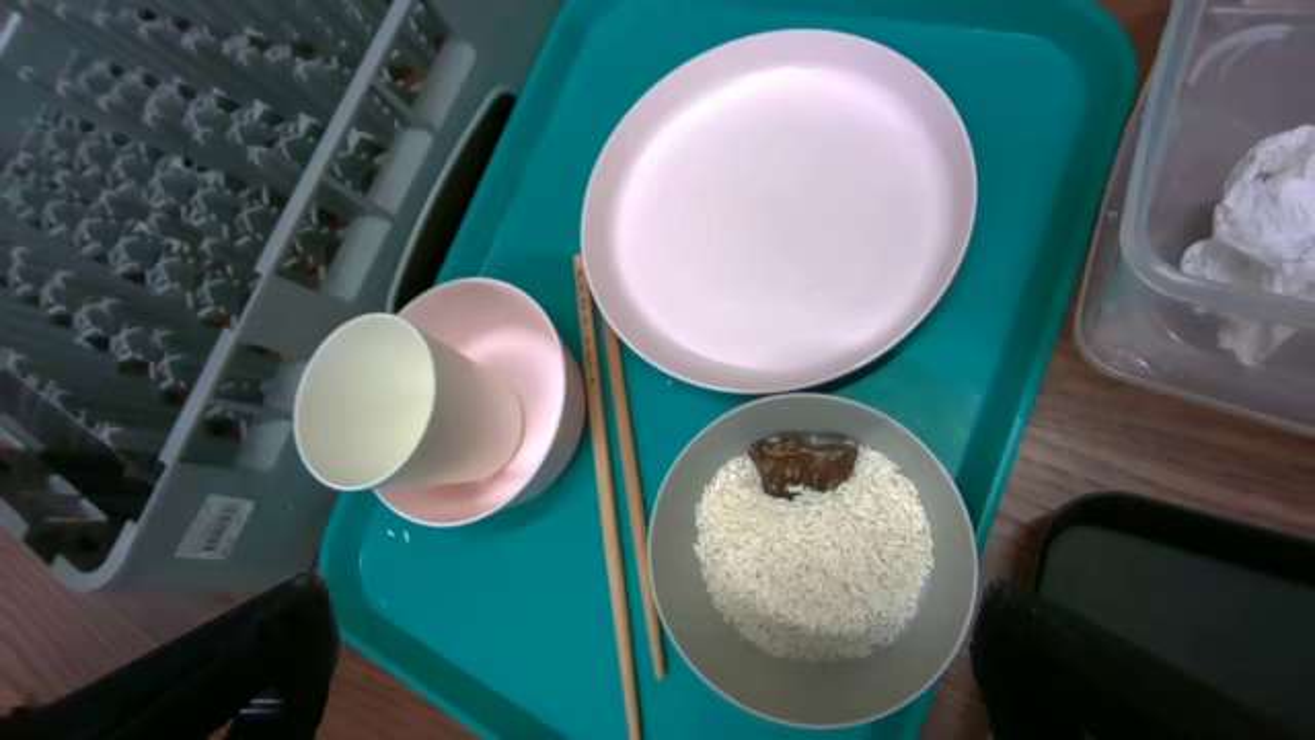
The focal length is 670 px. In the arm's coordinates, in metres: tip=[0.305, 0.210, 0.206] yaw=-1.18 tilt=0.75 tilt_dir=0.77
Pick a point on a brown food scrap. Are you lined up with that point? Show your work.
Brown food scrap: at (806, 461)
Where the gripper would land, going straight down: (805, 568)
Gap right in the picture ≈ 0.004 m
Gap up in the picture ≈ 0.043 m
Picture right, in the arm's axes = (cos(yaw), sin(yaw)) = (cos(-1.18), sin(-1.18)) = (0.381, -0.925)
Picture up, in the arm's axes = (-sin(yaw), cos(yaw)) = (0.925, 0.381)
Move = gap right × picture right + gap up × picture up = 0.004 × (0.381, -0.925) + 0.043 × (0.925, 0.381) = (0.041, 0.013) m
Target = tip + move = (0.305, 0.210) + (0.041, 0.013) = (0.346, 0.223) m
Distance to move = √(0.041² + 0.013²) = 0.043 m
Lined up (within 0.02 m)? 0.043 ≥ 0.02, so no
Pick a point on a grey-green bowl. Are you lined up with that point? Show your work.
Grey-green bowl: at (802, 691)
Where the gripper would land, going straight down: (805, 568)
Gap right in the picture ≈ -0.003 m
Gap up in the picture ≈ -0.045 m
Picture right, in the arm's axes = (cos(yaw), sin(yaw)) = (cos(-1.18), sin(-1.18)) = (0.381, -0.925)
Picture up, in the arm's axes = (-sin(yaw), cos(yaw)) = (0.925, 0.381)
Move = gap right × picture right + gap up × picture up = -0.003 × (0.381, -0.925) + (-0.045) × (0.925, 0.381) = (-0.043, -0.014) m
Target = tip + move = (0.305, 0.210) + (-0.043, -0.014) = (0.262, 0.196) m
Distance to move = √((-0.043)² + (-0.014)²) = 0.045 m
Lined up (within 0.02 m)? 0.045 ≥ 0.02, so no
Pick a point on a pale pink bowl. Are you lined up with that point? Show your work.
Pale pink bowl: at (477, 315)
Where the gripper would land, going straight down: (805, 568)
Gap right in the picture ≈ -0.158 m
Gap up in the picture ≈ 0.123 m
Picture right, in the arm's axes = (cos(yaw), sin(yaw)) = (cos(-1.18), sin(-1.18)) = (0.381, -0.925)
Picture up, in the arm's axes = (-sin(yaw), cos(yaw)) = (0.925, 0.381)
Move = gap right × picture right + gap up × picture up = -0.158 × (0.381, -0.925) + 0.123 × (0.925, 0.381) = (0.054, 0.193) m
Target = tip + move = (0.305, 0.210) + (0.054, 0.193) = (0.359, 0.403) m
Distance to move = √(0.054² + 0.193²) = 0.200 m
Lined up (within 0.02 m)? 0.200 ≥ 0.02, so no
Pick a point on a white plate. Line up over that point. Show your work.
White plate: at (783, 194)
Where the gripper would land, going straight down: (805, 568)
Gap right in the picture ≈ -0.003 m
Gap up in the picture ≈ 0.176 m
Picture right, in the arm's axes = (cos(yaw), sin(yaw)) = (cos(-1.18), sin(-1.18)) = (0.381, -0.925)
Picture up, in the arm's axes = (-sin(yaw), cos(yaw)) = (0.925, 0.381)
Move = gap right × picture right + gap up × picture up = -0.003 × (0.381, -0.925) + 0.176 × (0.925, 0.381) = (0.162, 0.070) m
Target = tip + move = (0.305, 0.210) + (0.162, 0.070) = (0.467, 0.280) m
Distance to move = √(0.162² + 0.070²) = 0.176 m
Lined up before moving (within 0.02 m)? 0.176 ≥ 0.02, so no
